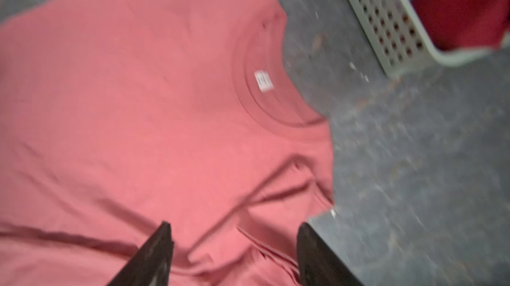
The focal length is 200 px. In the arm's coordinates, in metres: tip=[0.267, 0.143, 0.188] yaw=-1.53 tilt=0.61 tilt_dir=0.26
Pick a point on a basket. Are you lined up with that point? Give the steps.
Basket: pixel (406, 51)
Going straight down, the gripper lands at: (253, 175)
Error right in the picture ≈ 0.173 m
Error up in the picture ≈ 0.134 m
Picture right, in the arm's axes = (cos(yaw), sin(yaw)) = (cos(-1.53), sin(-1.53)) = (0.041, -0.999)
Picture up, in the arm's axes = (-sin(yaw), cos(yaw)) = (0.999, 0.041)
Move = error right × picture right + error up × picture up = 0.173 × (0.041, -0.999) + 0.134 × (0.999, 0.041) = (0.141, -0.167) m
New position = tip + move = (0.267, 0.143) + (0.141, -0.167) = (0.408, -0.024) m
Length of the move = √(0.141² + (-0.167)²) = 0.219 m
Lined up (within 0.02 m)? 0.219 ≥ 0.02, so no
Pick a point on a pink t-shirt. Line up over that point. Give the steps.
Pink t-shirt: pixel (127, 126)
Going straight down, the gripper lands at: (253, 175)
Error right in the picture ≈ -0.192 m
Error up in the picture ≈ 0.066 m
Picture right, in the arm's axes = (cos(yaw), sin(yaw)) = (cos(-1.53), sin(-1.53)) = (0.041, -0.999)
Picture up, in the arm's axes = (-sin(yaw), cos(yaw)) = (0.999, 0.041)
Move = error right × picture right + error up × picture up = -0.192 × (0.041, -0.999) + 0.066 × (0.999, 0.041) = (0.058, 0.195) m
New position = tip + move = (0.267, 0.143) + (0.058, 0.195) = (0.325, 0.338) m
Length of the move = √(0.058² + 0.195²) = 0.203 m
Lined up before the move (within 0.02 m)? 0.203 ≥ 0.02, so no
